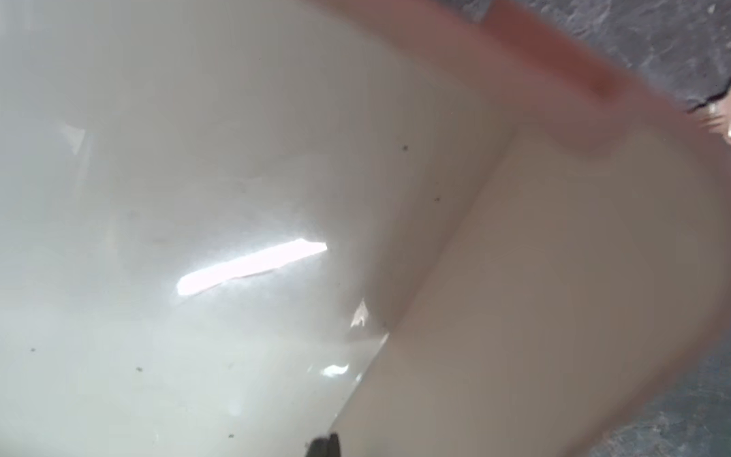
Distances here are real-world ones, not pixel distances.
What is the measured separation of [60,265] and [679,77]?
0.203 meters

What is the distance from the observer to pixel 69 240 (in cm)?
11.6

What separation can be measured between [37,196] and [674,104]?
0.655 feet

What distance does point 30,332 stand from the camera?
0.133m

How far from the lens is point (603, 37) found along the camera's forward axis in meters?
0.155

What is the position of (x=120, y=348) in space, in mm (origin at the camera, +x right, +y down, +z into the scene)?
(-73, 33, 138)

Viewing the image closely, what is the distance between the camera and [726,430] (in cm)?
23.3

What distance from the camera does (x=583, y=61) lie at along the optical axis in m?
0.157

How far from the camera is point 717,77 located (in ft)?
0.524

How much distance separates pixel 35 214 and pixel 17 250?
0.013 m

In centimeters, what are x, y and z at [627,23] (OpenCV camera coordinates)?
(8.9, -6.5, 15.3)

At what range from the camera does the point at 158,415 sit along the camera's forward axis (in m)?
0.156

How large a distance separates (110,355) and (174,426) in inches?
1.41

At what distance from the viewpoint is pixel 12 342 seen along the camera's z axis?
0.135m

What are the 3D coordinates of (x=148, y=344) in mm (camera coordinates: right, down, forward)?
(-65, 32, 138)

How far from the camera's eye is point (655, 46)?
0.156 m
